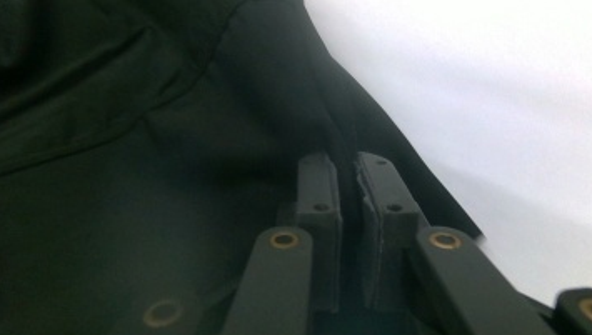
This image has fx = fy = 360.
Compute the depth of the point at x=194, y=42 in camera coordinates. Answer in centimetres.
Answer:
approximately 16.8 cm
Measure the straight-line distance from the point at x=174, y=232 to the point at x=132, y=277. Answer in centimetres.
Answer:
approximately 1.8 cm
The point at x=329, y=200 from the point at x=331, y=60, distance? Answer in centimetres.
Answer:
approximately 8.1 cm
